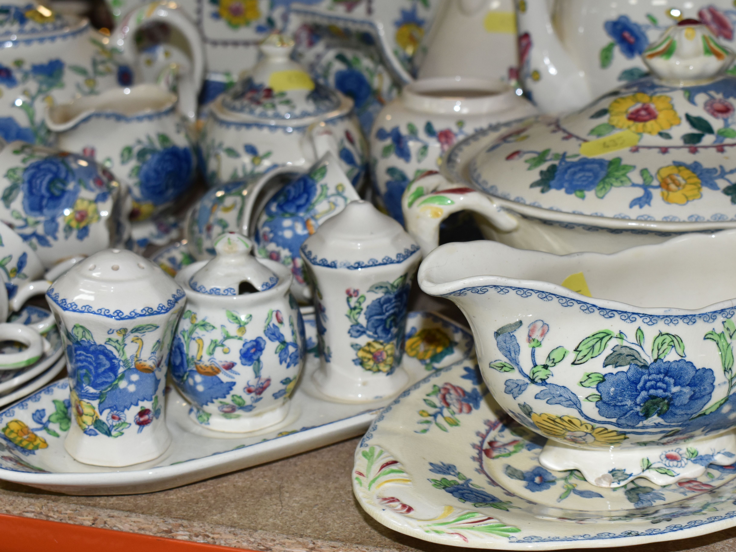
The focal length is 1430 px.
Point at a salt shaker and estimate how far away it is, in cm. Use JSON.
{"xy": [117, 354], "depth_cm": 55.3}
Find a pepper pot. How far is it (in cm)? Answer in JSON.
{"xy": [361, 302], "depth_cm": 60.6}
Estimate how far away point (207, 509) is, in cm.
54.9
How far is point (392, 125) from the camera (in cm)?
70.3
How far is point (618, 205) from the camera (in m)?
0.575
